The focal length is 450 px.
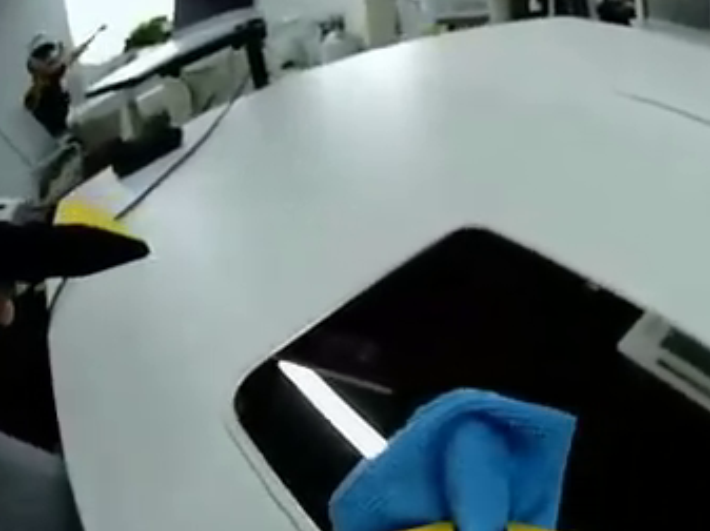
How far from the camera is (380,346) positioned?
7.25 inches

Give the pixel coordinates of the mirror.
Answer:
(601, 445)

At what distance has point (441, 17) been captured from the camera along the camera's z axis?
115.42 inches

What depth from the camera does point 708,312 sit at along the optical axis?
159 mm

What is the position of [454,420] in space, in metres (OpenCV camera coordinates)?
(0.027, 0.044, 0.117)

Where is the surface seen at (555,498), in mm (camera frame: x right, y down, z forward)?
(56, 68, 107)

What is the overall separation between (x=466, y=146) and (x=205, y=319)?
0.23m

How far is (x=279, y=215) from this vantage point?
303 millimetres

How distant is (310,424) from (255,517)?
0.04 meters

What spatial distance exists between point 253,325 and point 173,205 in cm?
20.6

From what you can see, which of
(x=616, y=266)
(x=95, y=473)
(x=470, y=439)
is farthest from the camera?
(x=616, y=266)

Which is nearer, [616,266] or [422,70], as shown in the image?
[616,266]

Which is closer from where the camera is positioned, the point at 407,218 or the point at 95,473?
the point at 95,473

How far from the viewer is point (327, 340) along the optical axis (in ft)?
0.64

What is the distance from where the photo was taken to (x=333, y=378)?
0.18 metres

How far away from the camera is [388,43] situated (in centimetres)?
422.4

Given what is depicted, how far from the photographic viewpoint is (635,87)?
1.411 ft

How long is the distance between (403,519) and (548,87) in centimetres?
47.4

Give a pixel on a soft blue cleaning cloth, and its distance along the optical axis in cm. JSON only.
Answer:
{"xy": [464, 466], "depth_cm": 10.9}
